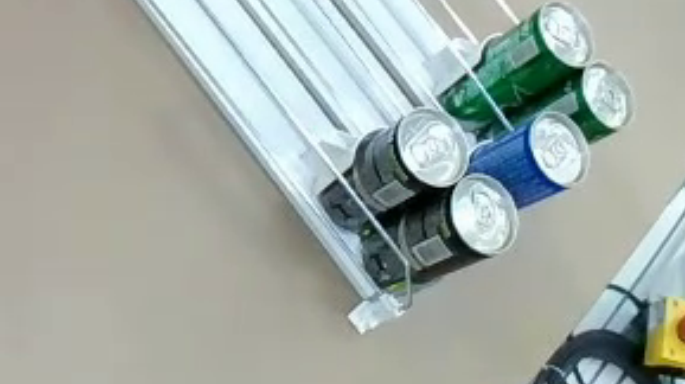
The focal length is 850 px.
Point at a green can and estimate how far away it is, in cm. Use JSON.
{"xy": [520, 69], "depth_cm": 58.4}
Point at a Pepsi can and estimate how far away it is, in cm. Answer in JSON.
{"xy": [541, 157], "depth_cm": 52.7}
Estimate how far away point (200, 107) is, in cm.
60.7
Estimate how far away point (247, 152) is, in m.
0.61
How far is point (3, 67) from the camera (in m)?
0.56
